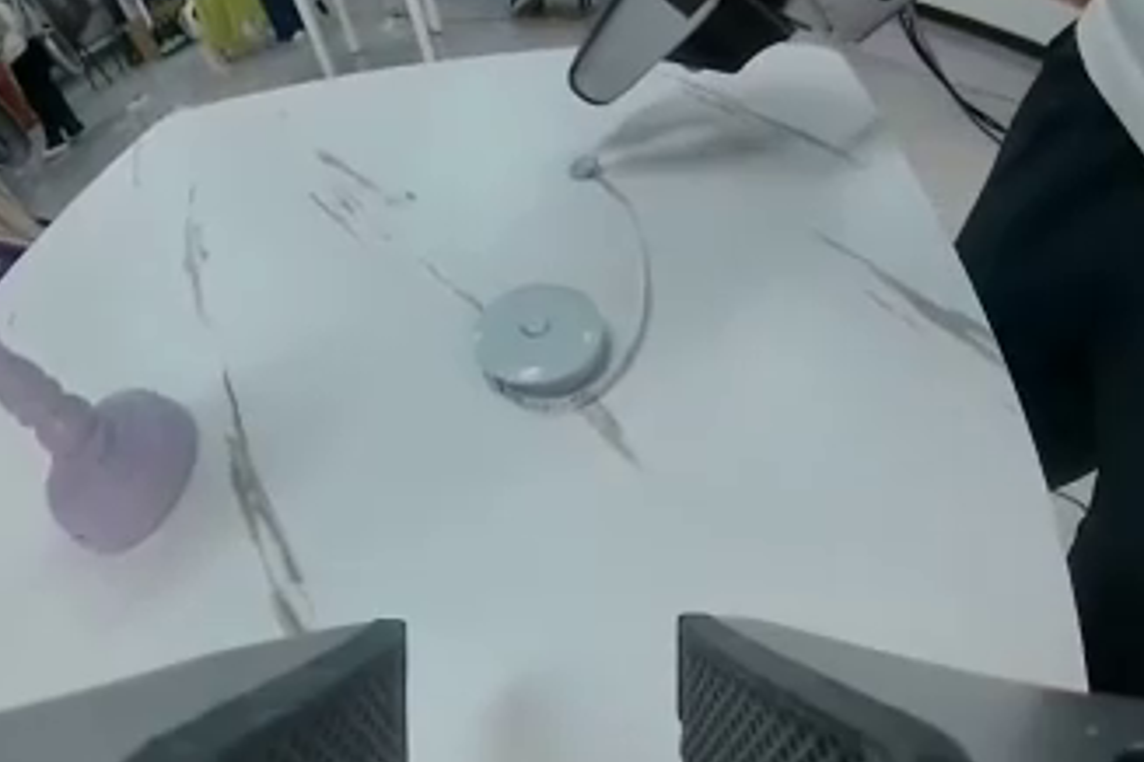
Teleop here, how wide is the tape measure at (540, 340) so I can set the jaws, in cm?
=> Something like 5.6 cm.
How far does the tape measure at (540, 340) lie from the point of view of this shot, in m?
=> Estimated at 0.212 m.
